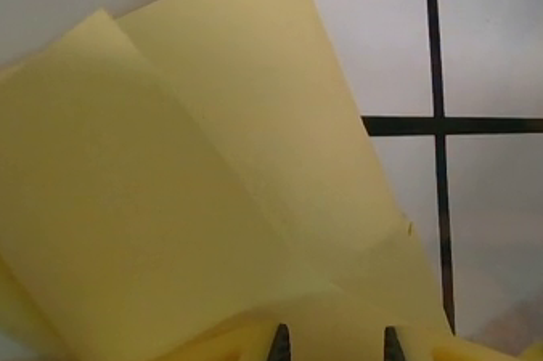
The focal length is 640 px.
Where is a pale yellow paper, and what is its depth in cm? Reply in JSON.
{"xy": [108, 202], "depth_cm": 8.1}
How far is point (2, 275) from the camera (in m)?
0.07
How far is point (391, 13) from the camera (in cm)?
12.9
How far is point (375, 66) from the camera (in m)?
0.12
